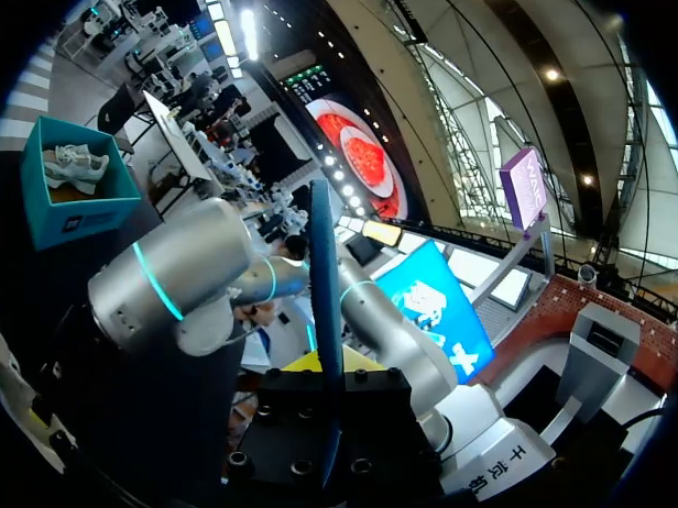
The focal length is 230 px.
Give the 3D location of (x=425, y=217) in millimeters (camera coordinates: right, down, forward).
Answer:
(2524, -1082, 6435)

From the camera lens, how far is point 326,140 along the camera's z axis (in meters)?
6.186

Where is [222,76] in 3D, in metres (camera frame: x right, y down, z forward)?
(-3.450, -5.329, 4.784)

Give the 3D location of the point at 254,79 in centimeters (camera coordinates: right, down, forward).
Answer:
(-251.7, -525.9, 521.6)

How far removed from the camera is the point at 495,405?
34.7cm

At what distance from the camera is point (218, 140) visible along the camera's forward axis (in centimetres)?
455.0

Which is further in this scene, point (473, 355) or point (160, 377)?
point (473, 355)

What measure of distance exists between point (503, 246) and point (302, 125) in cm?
604.2

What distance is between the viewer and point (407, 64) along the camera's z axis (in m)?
4.337

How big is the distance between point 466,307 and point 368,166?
564.2 centimetres

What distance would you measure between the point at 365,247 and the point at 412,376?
5.695 metres

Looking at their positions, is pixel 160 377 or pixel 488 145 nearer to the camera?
pixel 160 377

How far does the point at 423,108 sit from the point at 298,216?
15.022ft

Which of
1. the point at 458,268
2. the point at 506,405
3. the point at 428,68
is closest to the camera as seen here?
the point at 506,405

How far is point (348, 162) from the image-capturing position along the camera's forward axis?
20.278 ft

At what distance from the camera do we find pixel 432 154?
5.435 m

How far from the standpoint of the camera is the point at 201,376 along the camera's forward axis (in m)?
0.518

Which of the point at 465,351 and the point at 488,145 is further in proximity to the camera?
the point at 488,145

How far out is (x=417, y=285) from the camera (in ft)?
4.366

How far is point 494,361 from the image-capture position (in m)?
1.702

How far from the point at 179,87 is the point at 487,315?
662.3 centimetres

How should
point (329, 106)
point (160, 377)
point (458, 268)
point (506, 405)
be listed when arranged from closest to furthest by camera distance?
point (160, 377), point (506, 405), point (458, 268), point (329, 106)

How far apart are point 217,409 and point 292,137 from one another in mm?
6757
